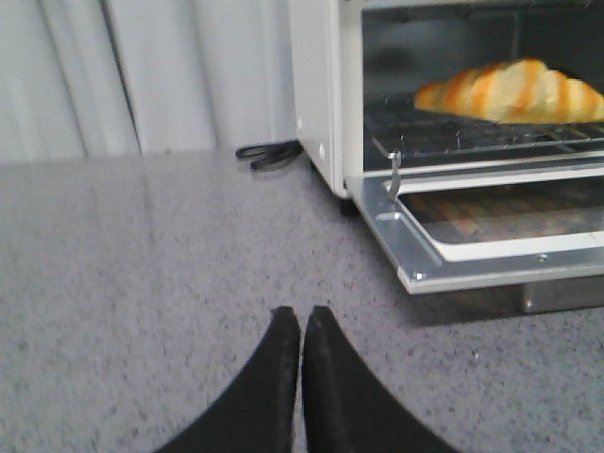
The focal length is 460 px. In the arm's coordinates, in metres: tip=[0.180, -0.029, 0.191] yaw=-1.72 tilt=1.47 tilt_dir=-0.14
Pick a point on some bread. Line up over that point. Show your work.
Bread: pixel (514, 92)
Going straight down, the gripper lands: below the picture
Error right in the picture ~ 0.170 m
Error up in the picture ~ 0.281 m
Picture right, in the arm's axes = (cos(yaw), sin(yaw)) = (cos(-1.72), sin(-1.72)) = (-0.149, -0.989)
Picture up, in the arm's axes = (-sin(yaw), cos(yaw)) = (0.989, -0.149)
Move = error right * picture right + error up * picture up = 0.170 * (-0.149, -0.989) + 0.281 * (0.989, -0.149) = (0.253, -0.210) m
Goal = tip + move = (0.180, -0.029) + (0.253, -0.210) = (0.433, -0.239) m
Distance to move = sqrt(0.253**2 + (-0.210)**2) = 0.329 m
Lined up to begin with (within 0.02 m)? 0.329 >= 0.02, so no
